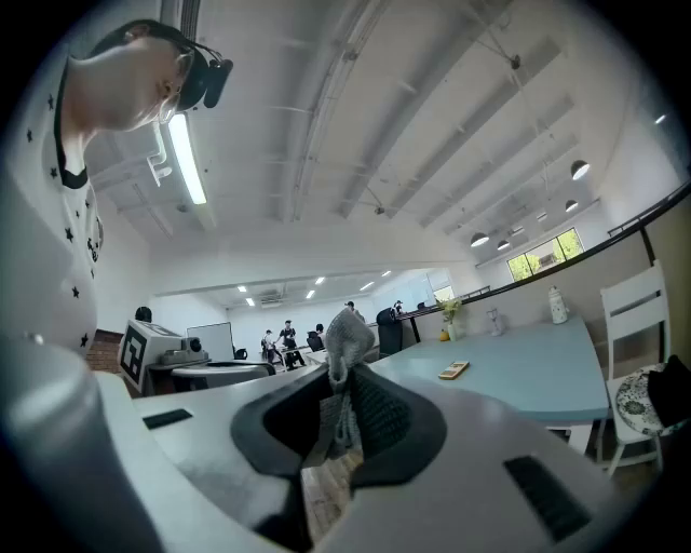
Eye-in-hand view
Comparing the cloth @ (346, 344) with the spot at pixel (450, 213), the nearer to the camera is the cloth @ (346, 344).
